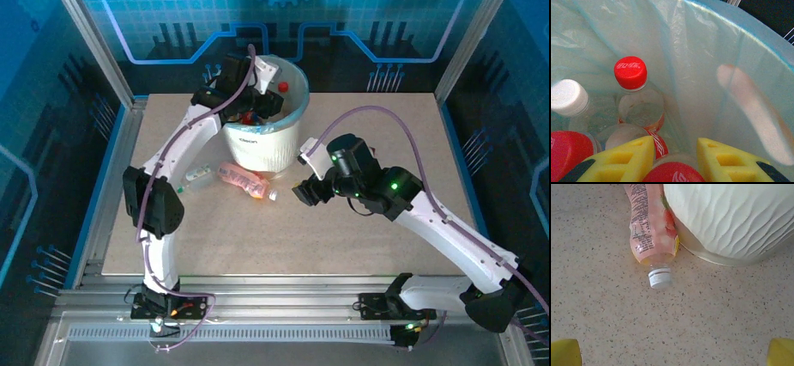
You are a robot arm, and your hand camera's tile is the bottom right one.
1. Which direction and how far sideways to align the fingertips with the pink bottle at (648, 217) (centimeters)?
Left by 3.2 cm.
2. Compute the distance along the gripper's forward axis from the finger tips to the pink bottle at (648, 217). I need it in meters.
Roughly 0.272 m.
